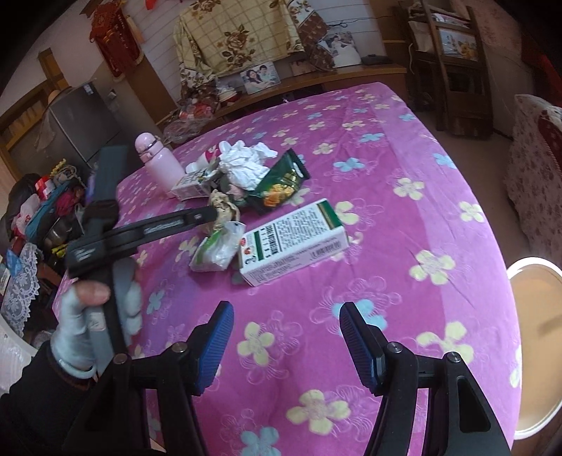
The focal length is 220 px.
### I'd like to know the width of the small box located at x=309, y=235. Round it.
The span of the small box located at x=309, y=235 from edge to edge is 0.06 metres.

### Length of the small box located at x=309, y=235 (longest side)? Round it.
The longest side of the small box located at x=309, y=235 is approximately 0.10 metres.

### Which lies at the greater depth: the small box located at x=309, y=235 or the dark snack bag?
From the camera's viewpoint, the farther of the small box located at x=309, y=235 and the dark snack bag is the dark snack bag.

